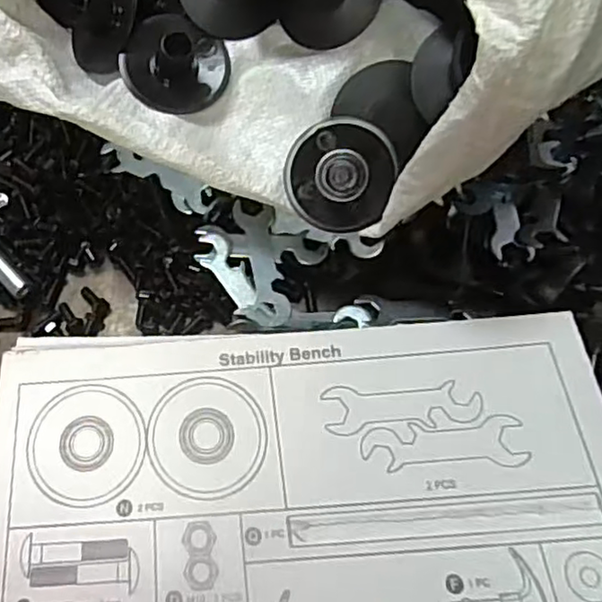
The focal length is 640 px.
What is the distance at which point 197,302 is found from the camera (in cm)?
45.5

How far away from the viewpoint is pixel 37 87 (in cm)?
36.4

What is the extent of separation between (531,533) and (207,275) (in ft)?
0.82

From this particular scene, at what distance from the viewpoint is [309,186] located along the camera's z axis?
1.363 ft

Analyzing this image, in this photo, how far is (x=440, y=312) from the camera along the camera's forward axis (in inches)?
17.89

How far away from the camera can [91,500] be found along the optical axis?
36.8 cm

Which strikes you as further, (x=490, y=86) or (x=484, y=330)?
(x=484, y=330)

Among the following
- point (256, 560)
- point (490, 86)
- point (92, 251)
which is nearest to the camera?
point (490, 86)

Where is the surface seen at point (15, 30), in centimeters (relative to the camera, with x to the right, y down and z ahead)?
(-17.3, -16.5, 36.0)

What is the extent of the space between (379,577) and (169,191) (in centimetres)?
27.9

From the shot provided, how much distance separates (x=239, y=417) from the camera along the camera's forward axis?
39.7 cm

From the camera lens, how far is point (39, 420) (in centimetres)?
38.2

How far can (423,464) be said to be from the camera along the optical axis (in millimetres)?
396

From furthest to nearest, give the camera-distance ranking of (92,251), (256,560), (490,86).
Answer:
(92,251)
(256,560)
(490,86)

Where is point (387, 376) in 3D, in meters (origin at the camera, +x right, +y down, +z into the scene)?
(0.051, 0.047, 0.418)

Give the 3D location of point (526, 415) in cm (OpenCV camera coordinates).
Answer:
(13.1, 6.8, 41.4)

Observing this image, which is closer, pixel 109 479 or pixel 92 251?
pixel 109 479

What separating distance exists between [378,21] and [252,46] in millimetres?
82

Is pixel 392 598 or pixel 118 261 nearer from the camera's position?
pixel 392 598

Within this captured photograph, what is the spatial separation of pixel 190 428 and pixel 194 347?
2.13 inches

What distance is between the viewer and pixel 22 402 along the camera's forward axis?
386mm

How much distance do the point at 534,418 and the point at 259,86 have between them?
269 millimetres

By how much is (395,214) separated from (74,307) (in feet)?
0.77
